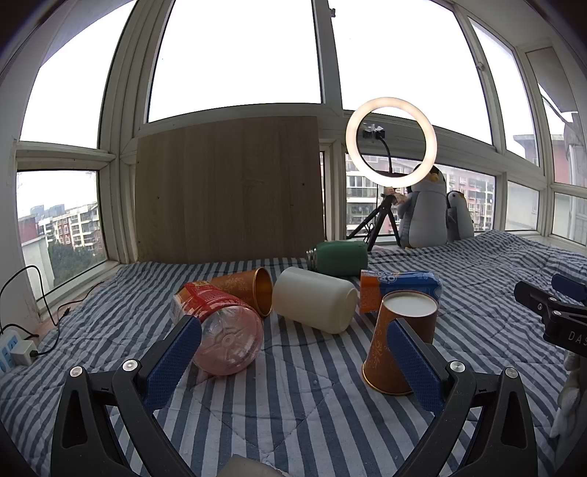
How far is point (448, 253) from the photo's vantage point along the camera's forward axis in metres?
0.55

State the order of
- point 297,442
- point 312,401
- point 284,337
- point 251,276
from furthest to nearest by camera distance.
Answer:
1. point 251,276
2. point 284,337
3. point 312,401
4. point 297,442

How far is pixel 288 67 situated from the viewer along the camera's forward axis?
555 mm

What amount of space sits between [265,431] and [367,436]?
0.273ft

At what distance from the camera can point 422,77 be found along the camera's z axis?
0.60 meters

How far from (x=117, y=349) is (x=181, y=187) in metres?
0.46

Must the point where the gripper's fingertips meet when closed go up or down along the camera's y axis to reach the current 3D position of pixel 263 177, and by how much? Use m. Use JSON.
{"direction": "up", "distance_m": 0.227}

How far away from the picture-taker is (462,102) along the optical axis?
0.64 meters

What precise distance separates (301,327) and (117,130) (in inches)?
32.07

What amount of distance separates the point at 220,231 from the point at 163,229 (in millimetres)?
175

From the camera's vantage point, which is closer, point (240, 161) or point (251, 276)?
point (251, 276)

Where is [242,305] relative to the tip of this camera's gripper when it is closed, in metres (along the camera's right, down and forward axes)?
(-0.050, 0.018, 0.079)

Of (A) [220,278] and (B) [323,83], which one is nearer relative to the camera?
(A) [220,278]

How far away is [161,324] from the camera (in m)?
0.29

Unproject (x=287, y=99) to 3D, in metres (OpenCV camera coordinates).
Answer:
(-0.022, -0.465, 0.586)

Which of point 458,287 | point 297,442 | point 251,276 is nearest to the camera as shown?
point 297,442

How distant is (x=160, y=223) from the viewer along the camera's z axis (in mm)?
559

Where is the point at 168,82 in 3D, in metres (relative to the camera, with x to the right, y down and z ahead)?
(-0.432, -0.576, 0.520)

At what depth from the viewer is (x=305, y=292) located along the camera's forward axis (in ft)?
0.90

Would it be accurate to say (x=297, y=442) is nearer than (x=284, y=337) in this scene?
Yes

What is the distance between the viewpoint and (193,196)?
0.56m

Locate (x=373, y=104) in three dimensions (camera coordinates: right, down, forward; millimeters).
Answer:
(205, -380, 474)

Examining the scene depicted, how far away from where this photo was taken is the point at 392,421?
137 mm

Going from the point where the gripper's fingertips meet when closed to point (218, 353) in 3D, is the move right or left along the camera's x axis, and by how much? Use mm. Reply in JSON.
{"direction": "left", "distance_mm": 73}

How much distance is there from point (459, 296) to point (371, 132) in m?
0.49

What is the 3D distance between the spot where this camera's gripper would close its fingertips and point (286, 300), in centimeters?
15.9

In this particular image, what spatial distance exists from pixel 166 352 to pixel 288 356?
191mm
